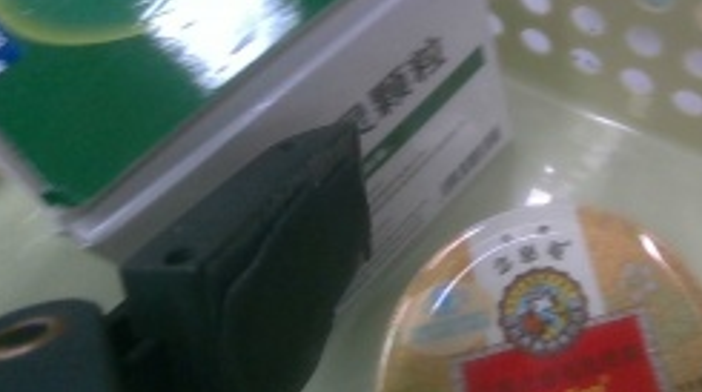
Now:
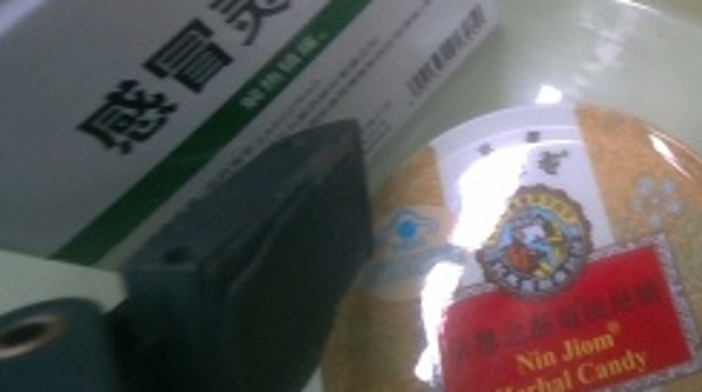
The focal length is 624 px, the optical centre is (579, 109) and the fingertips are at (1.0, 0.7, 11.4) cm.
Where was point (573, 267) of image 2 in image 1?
[573, 331]
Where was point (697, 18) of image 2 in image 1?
[668, 138]
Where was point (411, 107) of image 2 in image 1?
[440, 204]
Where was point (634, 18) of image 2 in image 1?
[618, 137]
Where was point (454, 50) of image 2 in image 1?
[477, 159]
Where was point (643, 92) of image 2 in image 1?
[625, 196]
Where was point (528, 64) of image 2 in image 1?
[534, 172]
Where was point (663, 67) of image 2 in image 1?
[641, 176]
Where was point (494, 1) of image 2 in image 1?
[509, 122]
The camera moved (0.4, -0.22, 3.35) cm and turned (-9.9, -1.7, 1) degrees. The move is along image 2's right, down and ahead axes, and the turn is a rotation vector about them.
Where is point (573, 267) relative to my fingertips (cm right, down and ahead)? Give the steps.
Same point in image 1: (573, 331)
Lens distortion: small
Without the rotation = (573, 331) rotated by (9.9, 1.7, -1) degrees = (594, 215)
Shift in y = 215 − 267 = -52 px
Pixels from centre = 215 − 109 = 106 px
Depth = (focal length × move down − pixels from centre × move ahead) / shift = (624 × (-0.22) − 106 × 3.35) / (-52) = (-137.28 − 355.1) / (-52) = -492.38 / (-52) = 9.5 cm
Right of the camera = (x − centre x) × depth / focal length = (573 − 579) × 9.5 / 624 = -0.1 cm
Down from the camera = (y − centre y) × depth / focal length = (267 − 109) × 9.5 / 624 = 2.4 cm
From the fingertips = (right, down, depth) − fingertips = (-0.1, 2.4, 9.5) − (1.0, 0.7, 11.4) = (-1.1, 1.7, -1.9) cm
Between the fingers? maybe
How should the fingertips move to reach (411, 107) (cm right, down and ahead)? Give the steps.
Same point in image 1: (440, 204)
Lens distortion: small
Without the rotation = (440, 204) rotated by (9.9, 1.7, -1) degrees = (462, 97)
Shift in x = 462 − 411 = 51 px
Pixels from centre = 462 − 579 = -117 px
Depth = (focal length × move right − pixels from centre × move ahead) / shift = (624 × 0.4 − (-117) × 3.35) / 51 = (249.6 − (-391.95)) / 51 = 641.55 / 51 = 12.6 cm
Right of the camera = (x − centre x) × depth / focal length = (411 − 579) × 12.6 / 624 = -3.4 cm
Down from the camera = (y − centre y) × depth / focal length = (107 − 109) × 12.6 / 624 = 0.0 cm
From the fingertips = (right, down, depth) − fingertips = (-3.4, 0.0, 12.6) − (1.0, 0.7, 11.4) = (-4.4, -0.7, 1.2) cm
Between the fingers? maybe
